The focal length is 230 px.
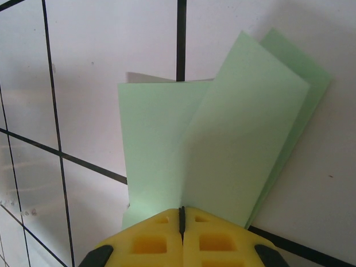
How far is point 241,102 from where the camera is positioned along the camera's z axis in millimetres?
71

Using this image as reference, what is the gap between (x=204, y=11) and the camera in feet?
0.243

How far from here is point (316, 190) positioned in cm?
6.3

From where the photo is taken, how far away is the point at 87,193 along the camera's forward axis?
0.460 ft

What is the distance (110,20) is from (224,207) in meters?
0.093

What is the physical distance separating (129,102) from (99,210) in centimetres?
7.4

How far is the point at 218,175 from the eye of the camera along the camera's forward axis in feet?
0.266

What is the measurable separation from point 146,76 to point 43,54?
0.092 metres

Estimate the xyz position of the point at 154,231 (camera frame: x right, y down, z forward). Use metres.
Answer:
(-0.007, 0.031, 0.071)

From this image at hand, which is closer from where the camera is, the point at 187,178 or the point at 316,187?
the point at 316,187

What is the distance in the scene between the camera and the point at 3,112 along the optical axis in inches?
8.18

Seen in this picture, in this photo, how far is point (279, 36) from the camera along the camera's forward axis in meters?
0.062

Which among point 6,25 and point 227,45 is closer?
point 227,45

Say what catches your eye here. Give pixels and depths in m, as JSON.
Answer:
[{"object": "white table", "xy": [98, 66], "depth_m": 0.112}, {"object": "paper", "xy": [224, 141], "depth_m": 0.077}]

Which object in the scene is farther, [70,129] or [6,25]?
[6,25]

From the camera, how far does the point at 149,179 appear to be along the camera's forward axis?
0.339ft

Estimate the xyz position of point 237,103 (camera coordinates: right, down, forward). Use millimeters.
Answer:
(19, -9, 72)
